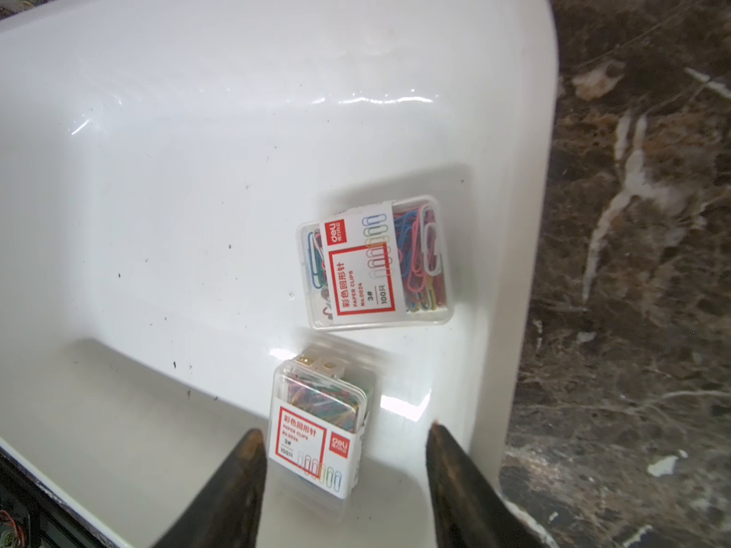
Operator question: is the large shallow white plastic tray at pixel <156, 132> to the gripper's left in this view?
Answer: Yes
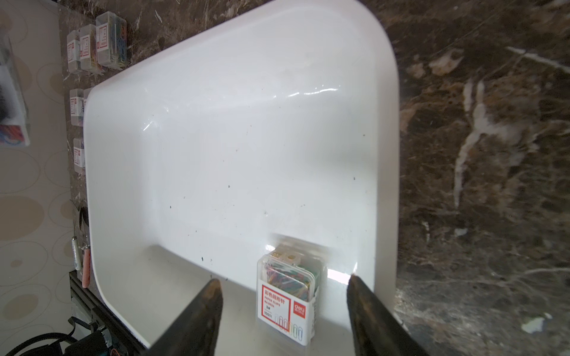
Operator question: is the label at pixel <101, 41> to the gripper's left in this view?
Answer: Yes
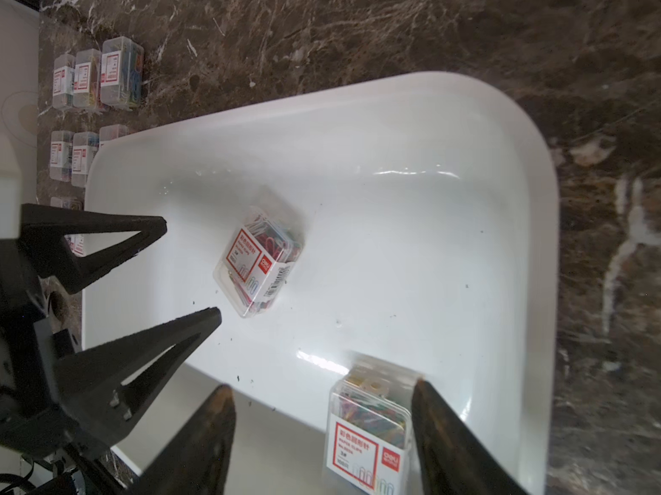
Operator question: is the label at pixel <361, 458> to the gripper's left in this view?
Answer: No
